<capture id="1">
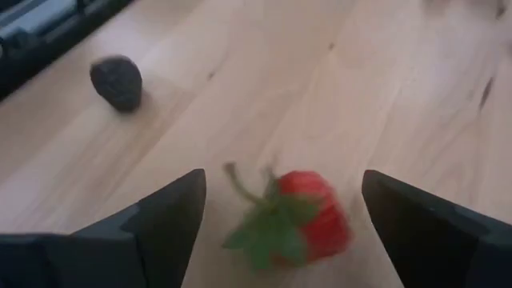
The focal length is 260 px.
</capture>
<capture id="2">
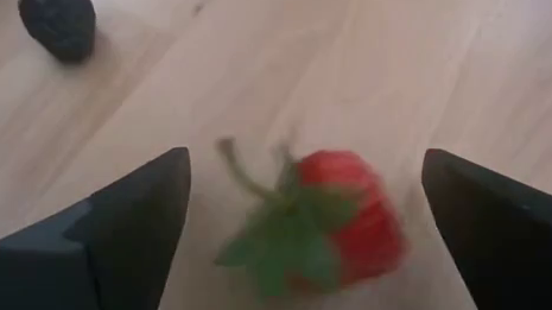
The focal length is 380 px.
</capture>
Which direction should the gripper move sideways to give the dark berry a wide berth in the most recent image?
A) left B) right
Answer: B) right
